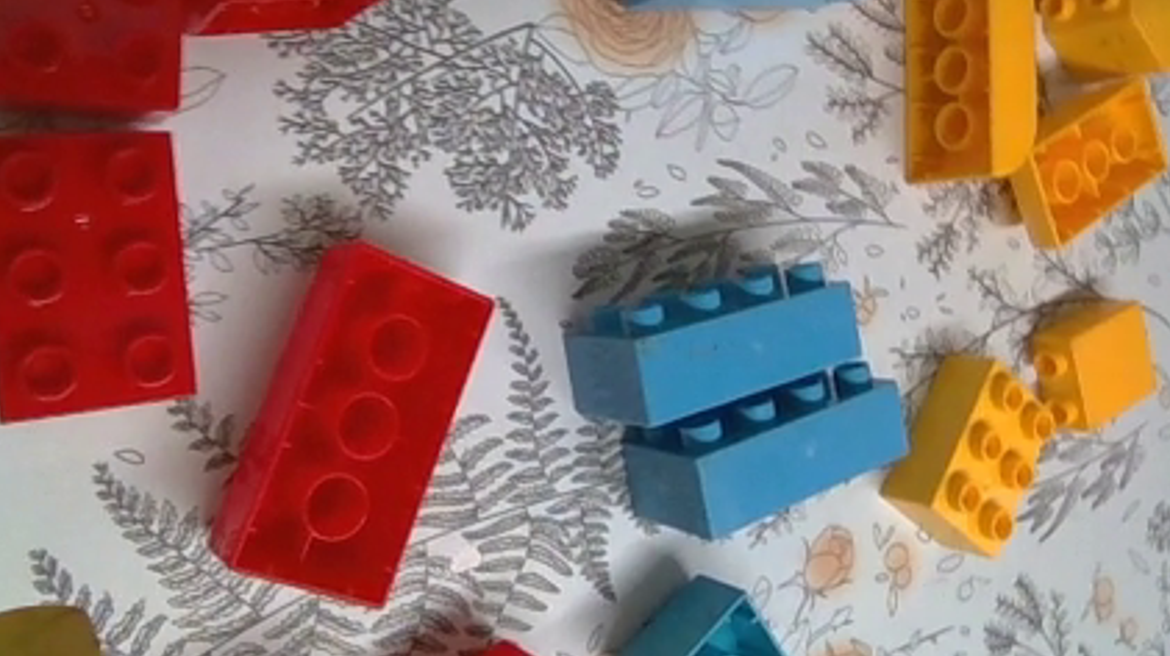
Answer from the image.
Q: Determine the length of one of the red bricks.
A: Roughly 64 mm.
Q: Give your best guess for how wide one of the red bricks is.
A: Roughly 36 mm.
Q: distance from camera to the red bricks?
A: Roughly 207 mm.
